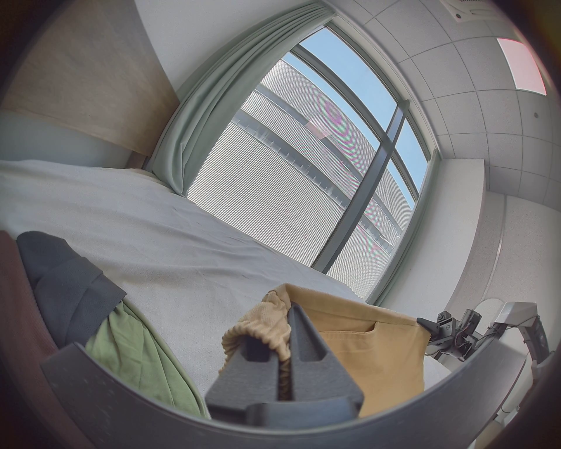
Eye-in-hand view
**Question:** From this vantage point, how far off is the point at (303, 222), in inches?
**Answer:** Roughly 50.6 in.

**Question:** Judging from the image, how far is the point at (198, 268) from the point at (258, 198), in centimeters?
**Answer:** ~83.8 cm

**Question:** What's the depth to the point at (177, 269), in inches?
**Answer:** Approximately 9.7 in.

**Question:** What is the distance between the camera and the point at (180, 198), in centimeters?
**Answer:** Depth: 73.7 cm.

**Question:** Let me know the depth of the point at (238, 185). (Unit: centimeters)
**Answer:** About 100.7 cm.

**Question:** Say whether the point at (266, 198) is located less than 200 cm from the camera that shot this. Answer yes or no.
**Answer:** Yes

